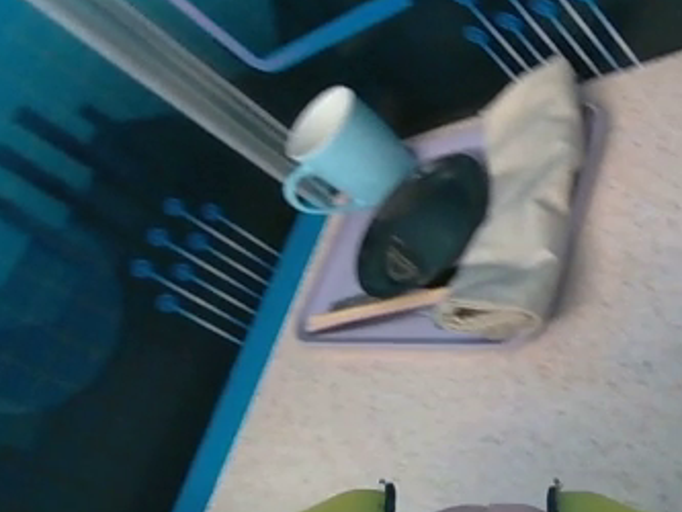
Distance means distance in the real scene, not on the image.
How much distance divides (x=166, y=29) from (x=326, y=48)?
0.18 meters

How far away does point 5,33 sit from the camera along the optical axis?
30.98 inches

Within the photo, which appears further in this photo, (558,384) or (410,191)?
(410,191)

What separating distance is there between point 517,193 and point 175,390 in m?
0.42

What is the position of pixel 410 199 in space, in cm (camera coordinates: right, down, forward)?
(6.6, -5.2, 74.4)

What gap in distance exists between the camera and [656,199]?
1.760ft

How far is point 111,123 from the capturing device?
838 millimetres

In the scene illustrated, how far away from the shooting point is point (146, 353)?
2.720 ft

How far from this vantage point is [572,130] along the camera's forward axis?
1.946 ft

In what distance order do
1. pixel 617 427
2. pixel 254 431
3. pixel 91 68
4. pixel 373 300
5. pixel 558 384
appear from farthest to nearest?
pixel 91 68 > pixel 254 431 > pixel 373 300 > pixel 558 384 > pixel 617 427

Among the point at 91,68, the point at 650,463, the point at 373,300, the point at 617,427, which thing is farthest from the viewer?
the point at 91,68

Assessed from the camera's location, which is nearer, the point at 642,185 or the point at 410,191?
the point at 642,185

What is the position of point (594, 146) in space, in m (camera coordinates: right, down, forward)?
(0.197, -0.085, 0.602)

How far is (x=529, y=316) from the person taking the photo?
0.52 m

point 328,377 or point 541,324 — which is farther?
point 328,377

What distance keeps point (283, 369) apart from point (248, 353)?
95 millimetres

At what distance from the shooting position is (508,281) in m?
0.54

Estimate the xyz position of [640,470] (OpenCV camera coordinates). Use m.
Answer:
(0.170, 0.122, 0.439)

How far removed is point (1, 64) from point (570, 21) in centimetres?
51.7

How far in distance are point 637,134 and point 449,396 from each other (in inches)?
9.63

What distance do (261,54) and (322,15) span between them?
107 millimetres

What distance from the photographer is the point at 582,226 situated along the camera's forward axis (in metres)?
0.58

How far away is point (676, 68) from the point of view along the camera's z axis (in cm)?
59.1
